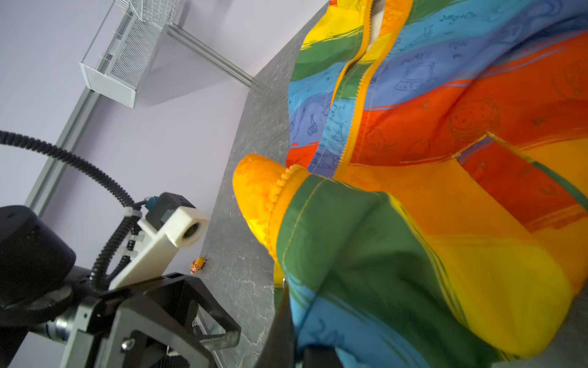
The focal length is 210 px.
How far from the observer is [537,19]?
131mm

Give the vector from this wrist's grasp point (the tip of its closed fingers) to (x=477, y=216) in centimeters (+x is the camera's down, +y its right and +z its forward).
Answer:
(-2.7, 11.7, 3.8)

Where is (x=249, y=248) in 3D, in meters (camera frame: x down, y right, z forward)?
(0.130, -0.092, 0.404)

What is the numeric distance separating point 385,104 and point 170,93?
72.7 centimetres

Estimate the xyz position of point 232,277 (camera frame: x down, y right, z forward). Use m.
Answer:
(0.193, -0.132, 0.425)

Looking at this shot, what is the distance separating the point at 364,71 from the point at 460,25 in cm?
7.7

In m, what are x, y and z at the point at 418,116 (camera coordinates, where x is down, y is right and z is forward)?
(-0.045, 0.096, 0.164)

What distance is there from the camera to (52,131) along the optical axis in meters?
0.512

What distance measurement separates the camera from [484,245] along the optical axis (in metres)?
0.121

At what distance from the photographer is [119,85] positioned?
491 mm

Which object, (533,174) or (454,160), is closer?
(533,174)

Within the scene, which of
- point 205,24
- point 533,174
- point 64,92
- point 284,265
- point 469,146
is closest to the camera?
point 284,265

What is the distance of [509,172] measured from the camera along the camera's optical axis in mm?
136

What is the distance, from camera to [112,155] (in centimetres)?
58.6

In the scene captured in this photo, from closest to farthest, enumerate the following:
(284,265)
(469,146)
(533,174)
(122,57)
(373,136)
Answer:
(284,265)
(533,174)
(469,146)
(373,136)
(122,57)

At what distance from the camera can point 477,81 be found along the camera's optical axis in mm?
145

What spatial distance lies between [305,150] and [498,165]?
0.176m

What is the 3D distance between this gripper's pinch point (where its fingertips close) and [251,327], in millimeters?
293

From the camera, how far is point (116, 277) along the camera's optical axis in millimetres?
182

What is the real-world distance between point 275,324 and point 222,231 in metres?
0.516

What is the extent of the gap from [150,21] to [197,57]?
0.704 ft

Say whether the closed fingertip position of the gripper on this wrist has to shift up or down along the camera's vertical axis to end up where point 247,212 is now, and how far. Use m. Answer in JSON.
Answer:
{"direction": "up", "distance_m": 0.033}

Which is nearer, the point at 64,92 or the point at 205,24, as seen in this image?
the point at 64,92

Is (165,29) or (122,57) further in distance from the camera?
(165,29)

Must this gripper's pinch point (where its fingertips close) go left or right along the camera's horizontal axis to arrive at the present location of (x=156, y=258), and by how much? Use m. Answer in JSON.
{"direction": "left", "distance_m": 0.134}

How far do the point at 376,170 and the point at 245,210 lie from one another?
12.7cm

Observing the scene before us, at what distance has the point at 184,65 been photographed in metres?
0.707
